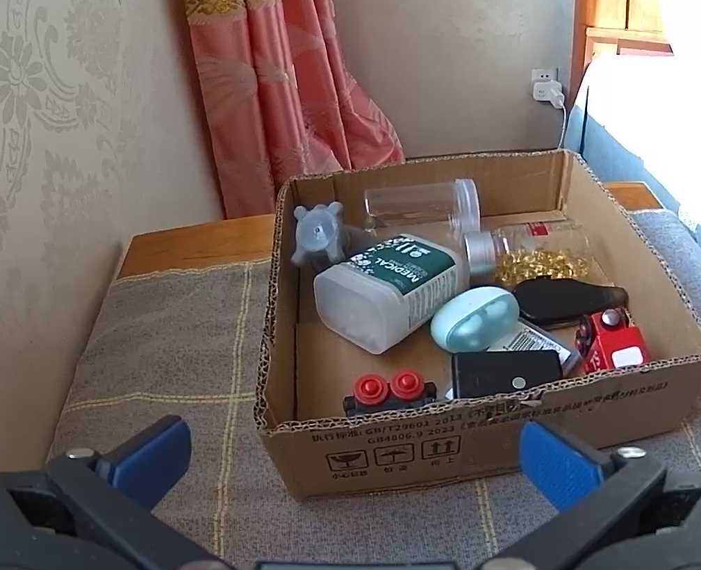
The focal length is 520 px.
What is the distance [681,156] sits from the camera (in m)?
0.844

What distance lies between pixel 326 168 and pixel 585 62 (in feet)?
2.464

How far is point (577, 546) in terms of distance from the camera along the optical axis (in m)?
0.062

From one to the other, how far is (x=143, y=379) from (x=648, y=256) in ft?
1.186

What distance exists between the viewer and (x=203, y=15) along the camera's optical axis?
2.360 feet

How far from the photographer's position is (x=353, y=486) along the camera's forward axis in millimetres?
271

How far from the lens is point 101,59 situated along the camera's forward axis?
475mm

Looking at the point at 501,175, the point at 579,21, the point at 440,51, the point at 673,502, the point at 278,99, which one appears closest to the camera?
the point at 673,502

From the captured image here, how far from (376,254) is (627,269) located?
0.596 feet

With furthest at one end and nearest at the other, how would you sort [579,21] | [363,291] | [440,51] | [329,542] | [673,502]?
[440,51] > [579,21] > [363,291] > [329,542] > [673,502]

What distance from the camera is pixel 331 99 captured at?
105.2cm

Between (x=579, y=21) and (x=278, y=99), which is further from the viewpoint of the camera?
(x=579, y=21)

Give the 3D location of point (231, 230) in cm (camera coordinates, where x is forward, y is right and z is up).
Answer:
(49.8, -11.7, 5.4)

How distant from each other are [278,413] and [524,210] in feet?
0.986

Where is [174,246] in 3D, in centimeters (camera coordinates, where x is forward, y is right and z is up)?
(49.3, -17.5, 3.9)

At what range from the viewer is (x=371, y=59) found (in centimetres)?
132.1

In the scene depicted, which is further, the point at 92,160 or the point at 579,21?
the point at 579,21

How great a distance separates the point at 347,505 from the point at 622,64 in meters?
1.252

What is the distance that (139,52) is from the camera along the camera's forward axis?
0.581 metres

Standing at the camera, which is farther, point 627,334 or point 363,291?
point 363,291

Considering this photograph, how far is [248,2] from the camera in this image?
0.724 metres

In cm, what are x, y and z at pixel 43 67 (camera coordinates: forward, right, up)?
(35.8, -26.2, 18.8)

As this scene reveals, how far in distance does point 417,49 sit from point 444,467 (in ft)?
4.267
